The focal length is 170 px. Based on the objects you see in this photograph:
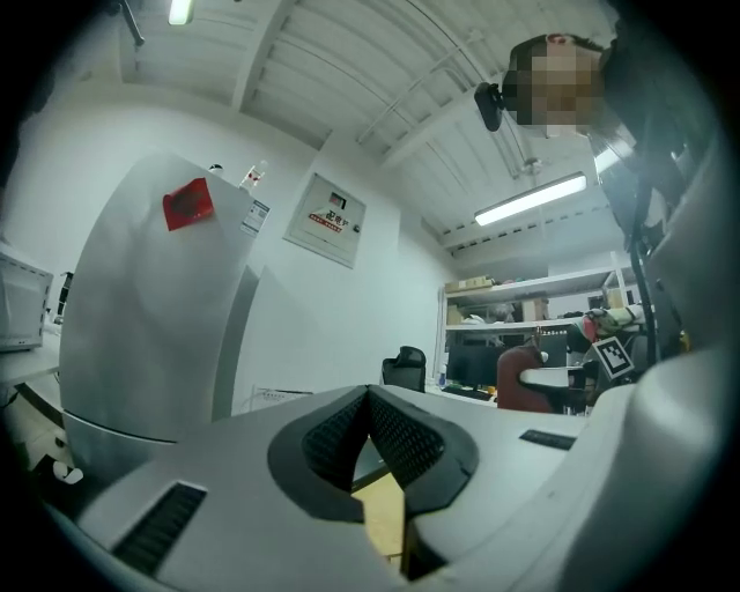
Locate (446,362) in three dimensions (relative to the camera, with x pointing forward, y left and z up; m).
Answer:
(1.692, -0.815, -0.691)

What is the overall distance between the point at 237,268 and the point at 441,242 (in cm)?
263.9

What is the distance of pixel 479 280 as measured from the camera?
176.0cm

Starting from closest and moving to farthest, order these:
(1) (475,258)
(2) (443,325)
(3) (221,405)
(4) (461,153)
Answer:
1. (3) (221,405)
2. (4) (461,153)
3. (2) (443,325)
4. (1) (475,258)

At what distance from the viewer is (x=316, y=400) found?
85 mm

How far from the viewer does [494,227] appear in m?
1.955

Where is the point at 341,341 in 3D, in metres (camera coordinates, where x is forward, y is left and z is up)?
(1.006, 0.164, -0.264)

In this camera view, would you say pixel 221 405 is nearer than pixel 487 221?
Yes

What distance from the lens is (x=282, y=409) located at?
7.2cm

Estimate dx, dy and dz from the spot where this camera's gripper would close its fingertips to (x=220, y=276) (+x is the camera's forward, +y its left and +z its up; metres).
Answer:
(0.313, 0.449, 0.113)

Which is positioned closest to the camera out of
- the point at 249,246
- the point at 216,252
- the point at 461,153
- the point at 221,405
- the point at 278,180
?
the point at 216,252

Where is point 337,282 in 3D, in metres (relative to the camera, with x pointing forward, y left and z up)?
(1.034, 0.195, 0.086)

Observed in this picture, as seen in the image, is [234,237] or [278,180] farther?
[278,180]

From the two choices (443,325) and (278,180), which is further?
(443,325)

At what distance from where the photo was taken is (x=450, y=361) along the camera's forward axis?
161.1 cm

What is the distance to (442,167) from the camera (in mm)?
1470

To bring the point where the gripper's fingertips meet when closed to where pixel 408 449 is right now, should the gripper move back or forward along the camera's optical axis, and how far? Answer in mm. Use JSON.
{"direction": "back", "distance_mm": 45}

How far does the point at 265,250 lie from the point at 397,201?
4.171 ft

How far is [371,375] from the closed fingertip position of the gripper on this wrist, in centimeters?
110.9

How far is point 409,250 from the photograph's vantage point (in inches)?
74.96

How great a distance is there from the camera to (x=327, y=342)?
0.952 m

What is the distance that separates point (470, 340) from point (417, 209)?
196.2 cm

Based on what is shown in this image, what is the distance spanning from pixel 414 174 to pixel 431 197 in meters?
0.392

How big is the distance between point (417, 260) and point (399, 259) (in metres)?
0.347

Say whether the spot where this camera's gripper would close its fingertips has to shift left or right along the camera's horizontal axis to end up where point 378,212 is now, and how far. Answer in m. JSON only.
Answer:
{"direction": "right", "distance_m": 0.067}

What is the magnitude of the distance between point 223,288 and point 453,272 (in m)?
2.854

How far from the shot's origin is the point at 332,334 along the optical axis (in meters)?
0.974
